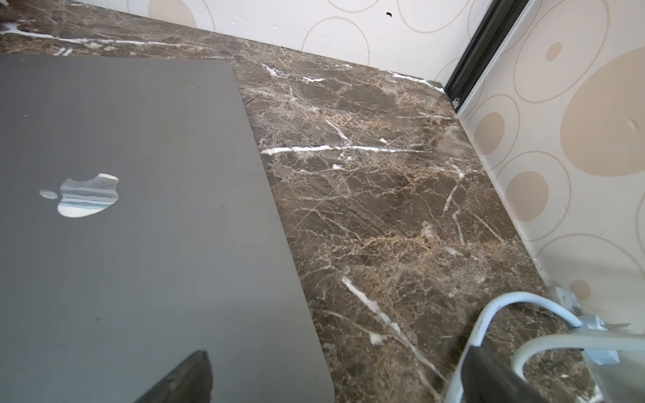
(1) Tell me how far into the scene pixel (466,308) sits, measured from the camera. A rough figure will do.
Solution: Looks like 18 centimeters.
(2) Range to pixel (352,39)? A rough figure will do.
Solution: Depth: 39 centimeters.
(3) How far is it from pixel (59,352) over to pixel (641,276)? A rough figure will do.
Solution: Around 39 centimeters.
